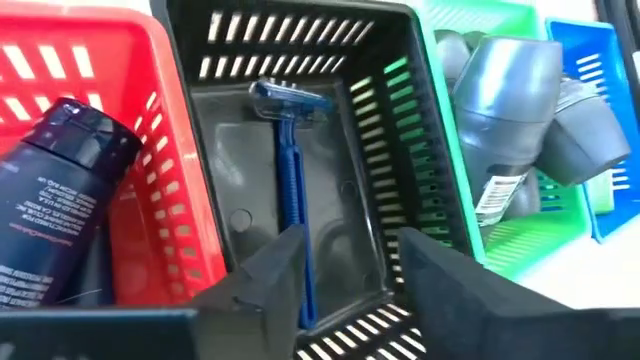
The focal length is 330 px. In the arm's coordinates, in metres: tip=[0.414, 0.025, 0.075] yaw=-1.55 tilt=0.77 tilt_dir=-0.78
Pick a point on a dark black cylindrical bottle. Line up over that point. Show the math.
Dark black cylindrical bottle: pixel (55, 214)
Spot straight below the gripper: (271, 238)
Gap right in the picture ~ -0.083 m
Gap up in the picture ~ 0.007 m
Picture right, in the arm's axes = (cos(yaw), sin(yaw)) = (cos(-1.55), sin(-1.55)) = (0.021, -1.000)
Picture up, in the arm's axes = (-sin(yaw), cos(yaw)) = (1.000, 0.021)
Move = gap right * picture right + gap up * picture up = -0.083 * (0.021, -1.000) + 0.007 * (1.000, 0.021) = (0.005, 0.083) m
New position = tip + move = (0.414, 0.025) + (0.005, 0.083) = (0.419, 0.108) m
Length of the move = sqrt(0.005**2 + 0.083**2) = 0.083 m
Already lined up (within 0.02 m)? 0.083 >= 0.02, so no
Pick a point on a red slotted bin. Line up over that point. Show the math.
Red slotted bin: pixel (60, 60)
Spot straight below the gripper: (271, 238)
Gap right in the picture ~ -0.085 m
Gap up in the picture ~ 0.052 m
Picture right, in the arm's axes = (cos(yaw), sin(yaw)) = (cos(-1.55), sin(-1.55)) = (0.021, -1.000)
Picture up, in the arm's axes = (-sin(yaw), cos(yaw)) = (1.000, 0.021)
Move = gap right * picture right + gap up * picture up = -0.085 * (0.021, -1.000) + 0.052 * (1.000, 0.021) = (0.050, 0.086) m
New position = tip + move = (0.414, 0.025) + (0.050, 0.086) = (0.464, 0.111) m
Length of the move = sqrt(0.050**2 + 0.086**2) = 0.099 m
Already lined up (within 0.02 m)? 0.099 >= 0.02, so no
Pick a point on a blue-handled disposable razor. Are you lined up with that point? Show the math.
Blue-handled disposable razor: pixel (291, 170)
Spot straight below the gripper: (271, 238)
Gap right in the picture ~ 0.006 m
Gap up in the picture ~ 0.033 m
Picture right, in the arm's axes = (cos(yaw), sin(yaw)) = (cos(-1.55), sin(-1.55)) = (0.021, -1.000)
Picture up, in the arm's axes = (-sin(yaw), cos(yaw)) = (1.000, 0.021)
Move = gap right * picture right + gap up * picture up = 0.006 * (0.021, -1.000) + 0.033 * (1.000, 0.021) = (0.033, -0.005) m
New position = tip + move = (0.414, 0.025) + (0.033, -0.005) = (0.447, 0.020) m
Length of the move = sqrt(0.033**2 + (-0.005)**2) = 0.033 m
Lined up (within 0.02 m)? 0.033 >= 0.02, so no
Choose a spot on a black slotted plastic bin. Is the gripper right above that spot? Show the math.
Black slotted plastic bin: pixel (390, 150)
Spot straight below the gripper: (271, 238)
Gap right in the picture ~ 0.054 m
Gap up in the picture ~ 0.046 m
Picture right, in the arm's axes = (cos(yaw), sin(yaw)) = (cos(-1.55), sin(-1.55)) = (0.021, -1.000)
Picture up, in the arm's axes = (-sin(yaw), cos(yaw)) = (1.000, 0.021)
Move = gap right * picture right + gap up * picture up = 0.054 * (0.021, -1.000) + 0.046 * (1.000, 0.021) = (0.047, -0.053) m
New position = tip + move = (0.414, 0.025) + (0.047, -0.053) = (0.461, -0.028) m
Length of the move = sqrt(0.047**2 + (-0.053)**2) = 0.071 m
Lined up (within 0.02 m)? 0.071 >= 0.02, so no
